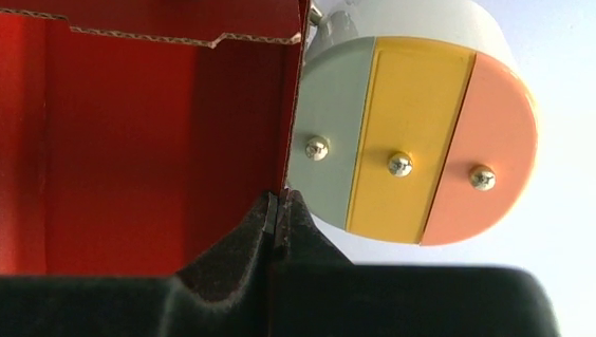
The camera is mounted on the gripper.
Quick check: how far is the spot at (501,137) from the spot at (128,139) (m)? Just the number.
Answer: 0.334
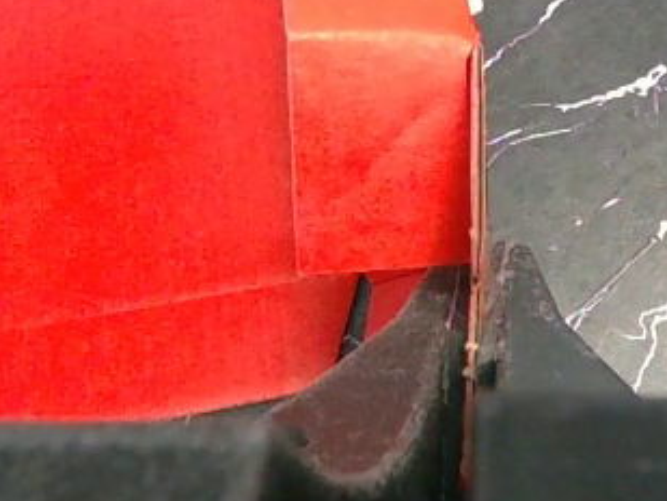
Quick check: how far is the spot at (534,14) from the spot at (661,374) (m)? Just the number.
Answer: 0.088
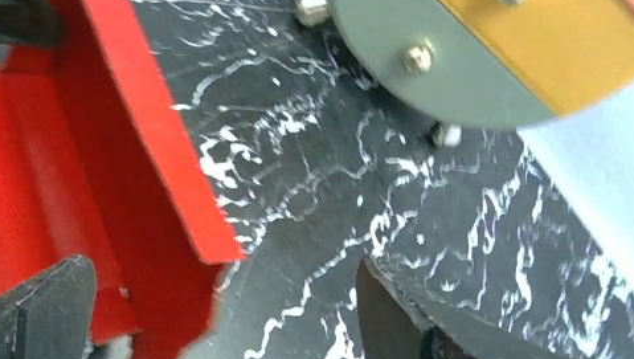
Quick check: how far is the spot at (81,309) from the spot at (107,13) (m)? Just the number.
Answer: 0.137
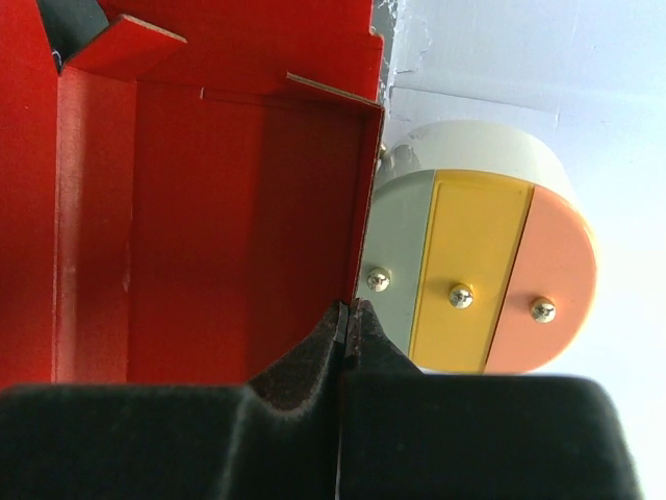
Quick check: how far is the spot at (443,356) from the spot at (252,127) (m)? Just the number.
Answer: 0.373
